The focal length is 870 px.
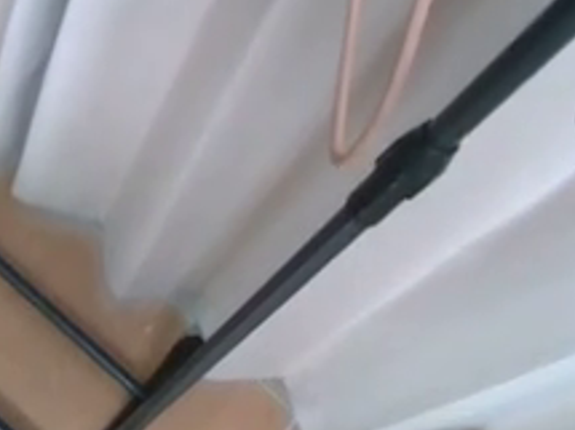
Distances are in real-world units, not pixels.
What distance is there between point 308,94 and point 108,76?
0.855ft

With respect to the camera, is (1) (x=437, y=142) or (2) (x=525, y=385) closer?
(1) (x=437, y=142)

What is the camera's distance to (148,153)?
3.498 feet

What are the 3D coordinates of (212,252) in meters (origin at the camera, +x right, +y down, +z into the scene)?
(-0.102, 0.048, 1.166)

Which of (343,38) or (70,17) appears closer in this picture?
(343,38)

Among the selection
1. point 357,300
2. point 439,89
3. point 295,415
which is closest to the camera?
point 439,89

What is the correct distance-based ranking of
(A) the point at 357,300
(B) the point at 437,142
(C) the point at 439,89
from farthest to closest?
1. (A) the point at 357,300
2. (C) the point at 439,89
3. (B) the point at 437,142

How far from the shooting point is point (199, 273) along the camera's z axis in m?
1.23

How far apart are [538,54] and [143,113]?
2.260 feet

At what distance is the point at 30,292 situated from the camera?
48.43 inches

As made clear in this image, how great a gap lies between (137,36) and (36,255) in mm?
483

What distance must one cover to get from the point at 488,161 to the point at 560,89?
14.3 centimetres

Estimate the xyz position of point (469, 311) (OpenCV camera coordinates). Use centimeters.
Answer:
(18.6, 9.7, 93.6)

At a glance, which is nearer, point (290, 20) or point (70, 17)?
point (290, 20)

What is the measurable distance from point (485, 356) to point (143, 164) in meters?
0.47

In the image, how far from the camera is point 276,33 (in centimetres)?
76.3

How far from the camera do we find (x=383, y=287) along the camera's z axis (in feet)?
3.43

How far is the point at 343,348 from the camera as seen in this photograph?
3.832 ft

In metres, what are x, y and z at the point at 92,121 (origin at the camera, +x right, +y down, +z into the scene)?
(-0.243, -0.117, 1.057)

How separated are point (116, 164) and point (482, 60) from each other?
602mm

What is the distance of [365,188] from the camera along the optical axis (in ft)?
1.80

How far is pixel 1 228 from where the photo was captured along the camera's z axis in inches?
49.74

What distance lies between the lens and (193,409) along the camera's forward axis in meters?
1.28
